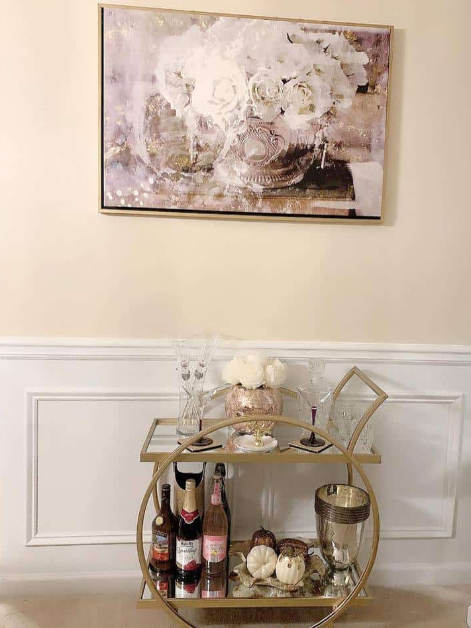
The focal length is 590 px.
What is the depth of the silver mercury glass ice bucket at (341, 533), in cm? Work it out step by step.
Opposite edges: (340, 483), (340, 595)
Real span ≈ 37.9 cm
Span in the image = 595 - 483 = 112 px
Depth = focal length · real span / span in the image = 590 · 37.9 / 112 = 199.7 cm
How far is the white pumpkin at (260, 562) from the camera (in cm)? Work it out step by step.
Opposite edges: (261, 544), (261, 580)
Real span ≈ 12.1 cm
Span in the image = 580 - 544 = 36 px
Depth = focal length · real span / span in the image = 590 · 12.1 / 36 = 198.3 cm
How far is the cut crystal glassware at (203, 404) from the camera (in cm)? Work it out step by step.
Opposite edges: (209, 390), (201, 447)
Real span ≈ 19.7 cm
Span in the image = √((209 - 201)² + (447 - 390)²) = 58 px
Depth = focal length · real span / span in the image = 590 · 19.7 / 58 = 200.4 cm
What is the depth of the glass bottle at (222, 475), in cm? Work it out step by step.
Opposite edges: (217, 463), (228, 563)
Real span ≈ 36.7 cm
Span in the image = √((228 - 217)² + (563 - 463)²) = 101 px
Depth = focal length · real span / span in the image = 590 · 36.7 / 101 = 214.4 cm
